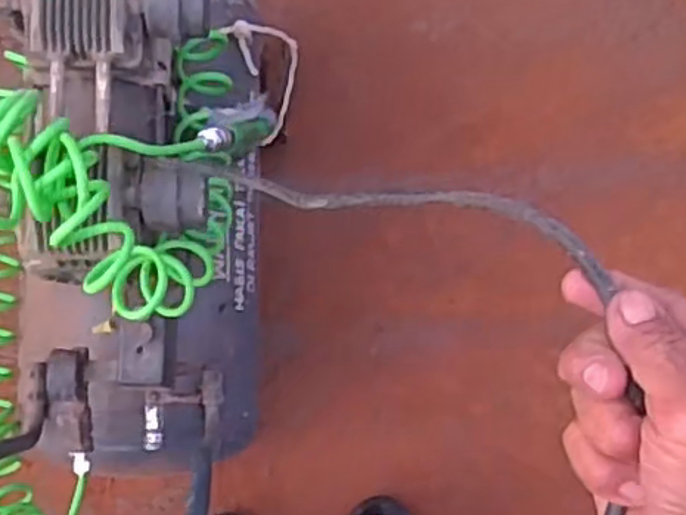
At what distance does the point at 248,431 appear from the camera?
3.252ft

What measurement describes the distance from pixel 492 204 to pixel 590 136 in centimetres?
103.5

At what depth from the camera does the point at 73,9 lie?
714 mm

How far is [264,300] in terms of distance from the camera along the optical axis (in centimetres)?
123.0

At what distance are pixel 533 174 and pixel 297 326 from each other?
444 mm

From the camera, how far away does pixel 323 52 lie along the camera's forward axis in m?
1.349

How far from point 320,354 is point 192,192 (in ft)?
1.890

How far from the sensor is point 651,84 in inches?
53.12

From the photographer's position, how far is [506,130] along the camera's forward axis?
52.87 inches

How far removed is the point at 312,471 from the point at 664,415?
966 millimetres

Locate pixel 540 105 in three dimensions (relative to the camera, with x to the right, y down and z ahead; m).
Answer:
(0.306, -0.232, 1.347)

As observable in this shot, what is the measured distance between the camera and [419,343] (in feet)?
4.060

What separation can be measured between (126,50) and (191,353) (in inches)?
13.64

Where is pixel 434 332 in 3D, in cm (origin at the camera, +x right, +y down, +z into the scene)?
(13.4, 11.6, 124.8)

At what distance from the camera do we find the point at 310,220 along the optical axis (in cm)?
122.5

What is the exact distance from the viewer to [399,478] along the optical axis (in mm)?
1193

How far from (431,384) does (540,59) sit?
539 millimetres

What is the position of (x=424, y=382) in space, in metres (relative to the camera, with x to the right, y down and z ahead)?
(0.116, 0.187, 1.219)
